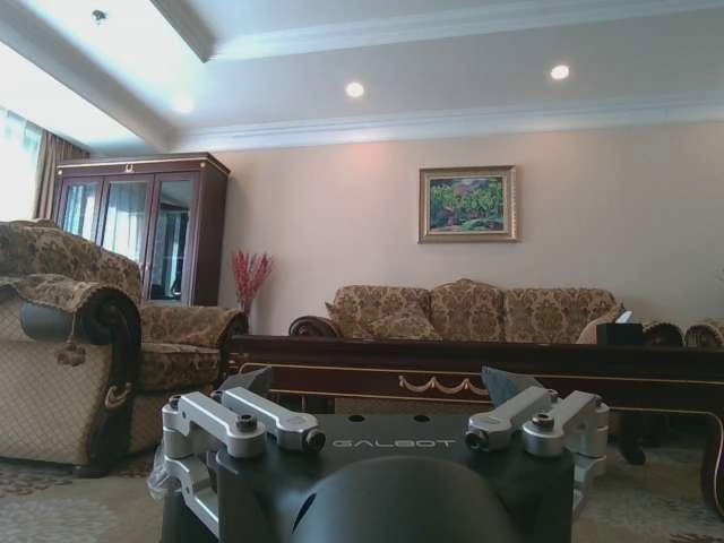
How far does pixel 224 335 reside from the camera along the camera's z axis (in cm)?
233.1

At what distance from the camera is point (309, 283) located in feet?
12.573

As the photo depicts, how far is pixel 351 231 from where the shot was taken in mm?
3835

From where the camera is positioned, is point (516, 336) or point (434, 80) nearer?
point (516, 336)

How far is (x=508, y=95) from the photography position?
3544 mm

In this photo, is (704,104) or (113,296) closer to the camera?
(113,296)

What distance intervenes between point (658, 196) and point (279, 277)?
10.196 ft

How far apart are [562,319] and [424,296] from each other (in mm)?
969

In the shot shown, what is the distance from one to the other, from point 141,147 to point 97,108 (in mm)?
736

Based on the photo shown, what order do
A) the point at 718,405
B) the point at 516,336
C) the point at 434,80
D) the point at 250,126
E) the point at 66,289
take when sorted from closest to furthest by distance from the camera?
1. the point at 718,405
2. the point at 66,289
3. the point at 516,336
4. the point at 434,80
5. the point at 250,126

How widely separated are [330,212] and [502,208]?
4.751 ft

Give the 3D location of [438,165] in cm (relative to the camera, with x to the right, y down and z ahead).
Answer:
(70.4, -93.1, 377.6)

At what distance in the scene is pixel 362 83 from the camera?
3.456 m

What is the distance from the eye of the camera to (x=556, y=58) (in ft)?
10.067

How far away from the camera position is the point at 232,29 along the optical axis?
10.041 feet

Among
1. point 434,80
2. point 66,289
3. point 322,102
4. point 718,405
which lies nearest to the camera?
point 718,405

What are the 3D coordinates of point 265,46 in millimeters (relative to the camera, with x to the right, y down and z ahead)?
(-642, -1616, 3116)

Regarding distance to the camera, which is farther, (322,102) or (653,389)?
(322,102)

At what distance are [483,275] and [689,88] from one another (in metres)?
2.105

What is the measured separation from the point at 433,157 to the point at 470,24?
1.147 meters

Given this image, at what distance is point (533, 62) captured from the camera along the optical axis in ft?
10.277

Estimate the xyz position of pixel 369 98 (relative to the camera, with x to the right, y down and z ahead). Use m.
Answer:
(0.112, -1.464, 3.674)

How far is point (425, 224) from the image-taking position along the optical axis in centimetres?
370.5
